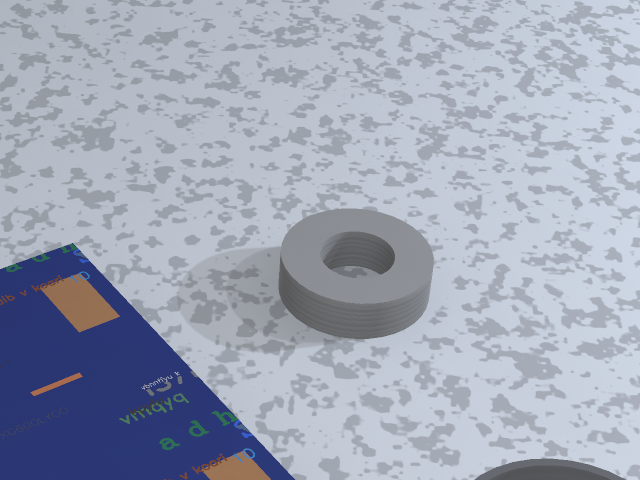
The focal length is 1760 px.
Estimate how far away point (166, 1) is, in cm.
93.4
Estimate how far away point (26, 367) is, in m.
0.676
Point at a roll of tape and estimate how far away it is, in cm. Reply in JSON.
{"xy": [349, 296], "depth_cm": 71.9}
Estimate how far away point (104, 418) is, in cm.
65.7
